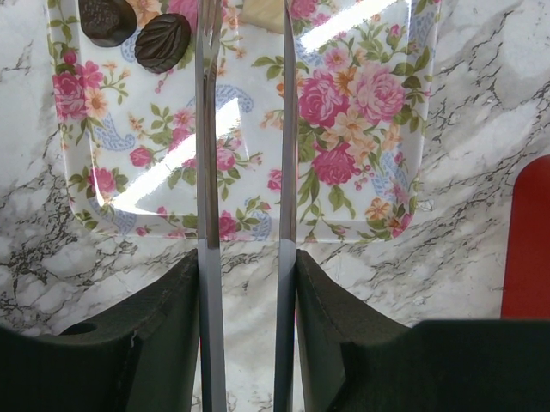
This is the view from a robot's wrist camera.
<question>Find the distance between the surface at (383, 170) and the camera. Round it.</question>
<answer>9 inches</answer>
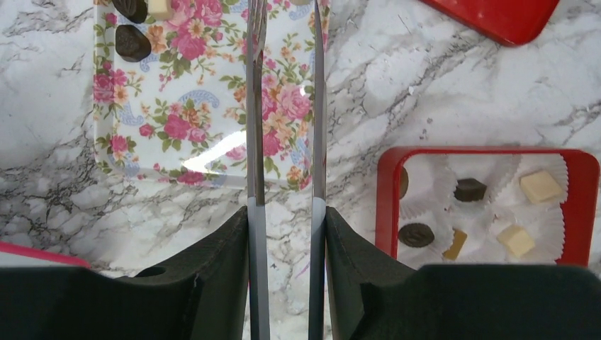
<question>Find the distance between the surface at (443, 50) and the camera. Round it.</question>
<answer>12 inches</answer>
